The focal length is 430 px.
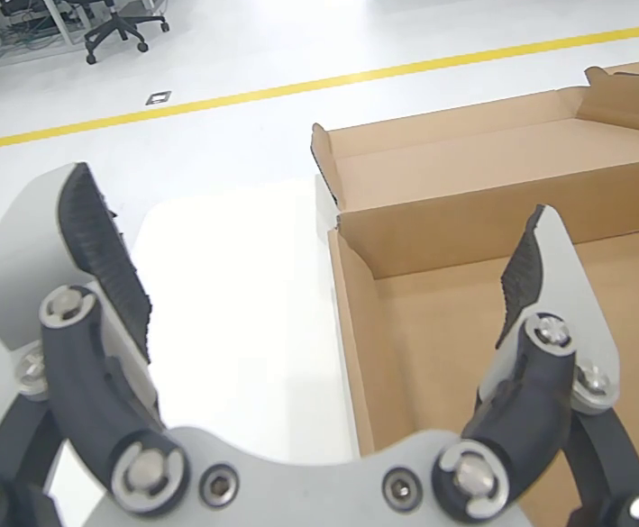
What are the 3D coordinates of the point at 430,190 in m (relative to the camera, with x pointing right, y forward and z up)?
(0.091, 0.352, 0.060)

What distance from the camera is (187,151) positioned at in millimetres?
1888

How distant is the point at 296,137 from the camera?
1.830 m

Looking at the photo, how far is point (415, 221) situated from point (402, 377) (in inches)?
4.63

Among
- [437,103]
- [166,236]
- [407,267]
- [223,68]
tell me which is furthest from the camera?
[223,68]

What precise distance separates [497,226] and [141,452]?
13.32 inches

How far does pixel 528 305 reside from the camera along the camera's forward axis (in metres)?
0.093

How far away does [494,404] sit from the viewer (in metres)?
0.075

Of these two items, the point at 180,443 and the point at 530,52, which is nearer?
the point at 180,443

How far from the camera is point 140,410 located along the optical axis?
0.075 metres

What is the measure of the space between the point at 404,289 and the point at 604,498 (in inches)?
11.41

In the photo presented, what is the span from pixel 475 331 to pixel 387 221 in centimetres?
10.4

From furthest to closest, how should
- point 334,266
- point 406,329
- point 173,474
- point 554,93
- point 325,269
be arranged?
point 554,93, point 325,269, point 406,329, point 334,266, point 173,474

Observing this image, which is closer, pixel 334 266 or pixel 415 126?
pixel 334 266

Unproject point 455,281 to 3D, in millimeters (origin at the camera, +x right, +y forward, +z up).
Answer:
(111, 362, -14)

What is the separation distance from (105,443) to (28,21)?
4.743 metres

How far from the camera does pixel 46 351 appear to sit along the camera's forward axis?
0.248 ft

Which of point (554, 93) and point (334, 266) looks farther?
point (554, 93)

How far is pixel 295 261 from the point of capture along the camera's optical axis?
41.5 cm

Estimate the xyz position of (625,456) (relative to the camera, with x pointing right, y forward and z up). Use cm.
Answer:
(5.4, 8.0, -3.4)

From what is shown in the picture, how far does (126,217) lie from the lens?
1680 millimetres

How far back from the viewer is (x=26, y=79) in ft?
9.056

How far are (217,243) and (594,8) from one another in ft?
8.942
